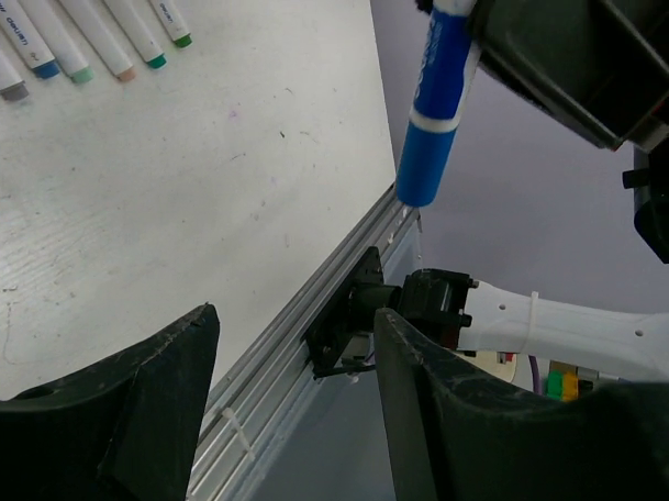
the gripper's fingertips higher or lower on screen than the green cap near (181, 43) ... lower
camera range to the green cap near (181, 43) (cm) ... 30
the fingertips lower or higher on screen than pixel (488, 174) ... lower
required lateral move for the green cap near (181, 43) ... left
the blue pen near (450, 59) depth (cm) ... 11
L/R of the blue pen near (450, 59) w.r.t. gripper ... right
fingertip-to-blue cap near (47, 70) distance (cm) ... 19
